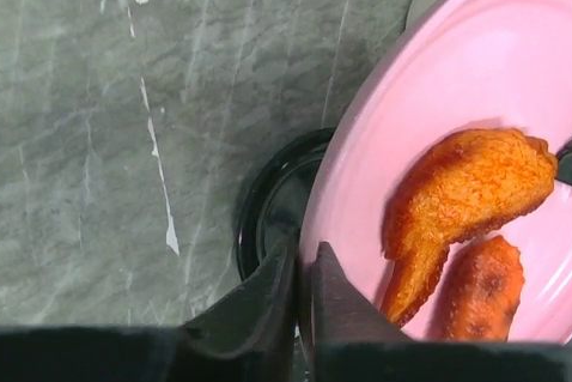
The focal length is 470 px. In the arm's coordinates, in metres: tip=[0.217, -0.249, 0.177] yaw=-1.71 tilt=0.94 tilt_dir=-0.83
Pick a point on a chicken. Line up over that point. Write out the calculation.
Chicken: pixel (467, 189)
Going straight down, the gripper lands at: (135, 176)
Error right in the image ≈ 0.046 m
Error up in the image ≈ 0.018 m (measured parallel to the ground, though from here the point appears below the landing spot)
Image right, in the arm's axes = (cos(yaw), sin(yaw)) = (cos(-1.71), sin(-1.71)) = (-0.139, -0.990)
Image up, in the arm's axes = (-sin(yaw), cos(yaw)) = (0.990, -0.139)
Move = error right × image right + error up × image up = 0.046 × (-0.139, -0.990) + 0.018 × (0.990, -0.139) = (0.011, -0.048) m
Target = tip + move = (0.217, -0.249) + (0.011, -0.048) = (0.228, -0.297) m
Length of the move = √(0.011² + (-0.048)²) = 0.049 m
Lined up before moving (within 0.02 m)? 0.049 ≥ 0.02, so no
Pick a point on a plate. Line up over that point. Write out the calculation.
Plate: pixel (545, 46)
Going straight down, the gripper lands at: (135, 176)
Error right in the image ≈ 0.087 m
Error up in the image ≈ 0.066 m
Image right, in the arm's axes = (cos(yaw), sin(yaw)) = (cos(-1.71), sin(-1.71)) = (-0.139, -0.990)
Image up, in the arm's axes = (-sin(yaw), cos(yaw)) = (0.990, -0.139)
Move = error right × image right + error up × image up = 0.087 × (-0.139, -0.990) + 0.066 × (0.990, -0.139) = (0.053, -0.095) m
Target = tip + move = (0.217, -0.249) + (0.053, -0.095) = (0.270, -0.344) m
Length of the move = √(0.053² + (-0.095)²) = 0.109 m
Lined up before moving (within 0.02 m)? 0.109 ≥ 0.02, so no
